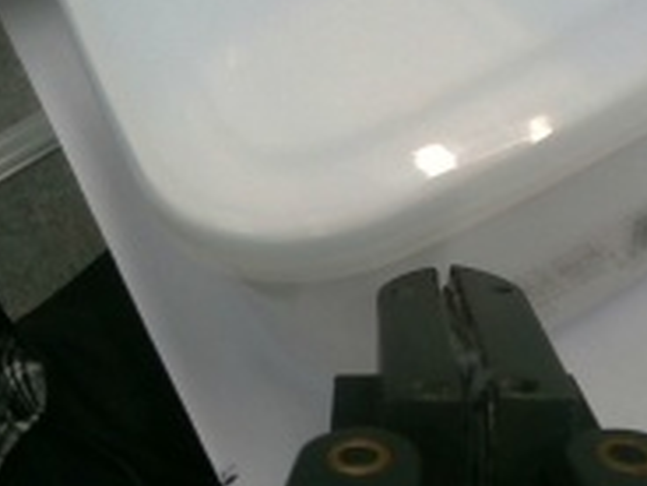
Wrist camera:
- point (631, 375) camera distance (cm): 13.8
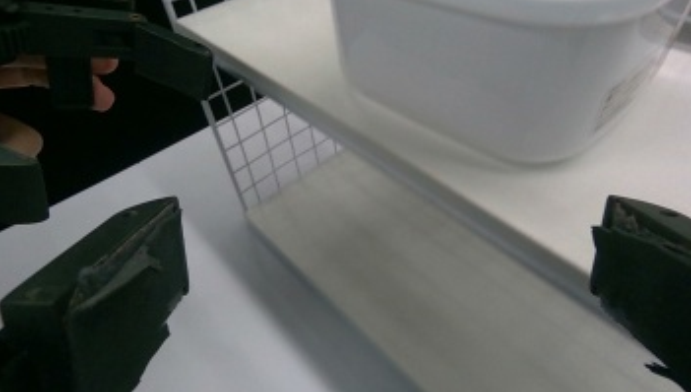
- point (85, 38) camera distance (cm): 18.3
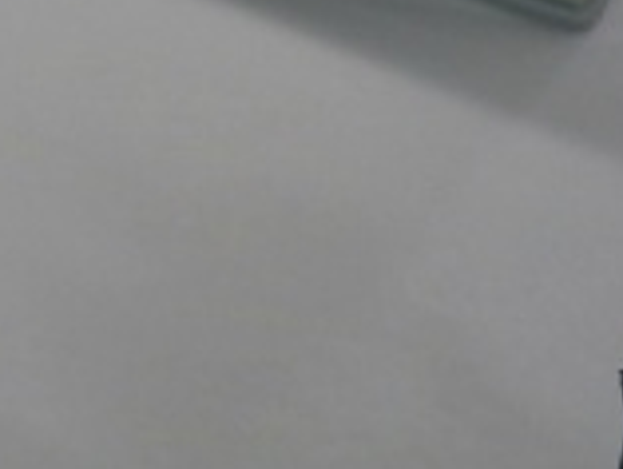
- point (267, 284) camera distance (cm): 19.5
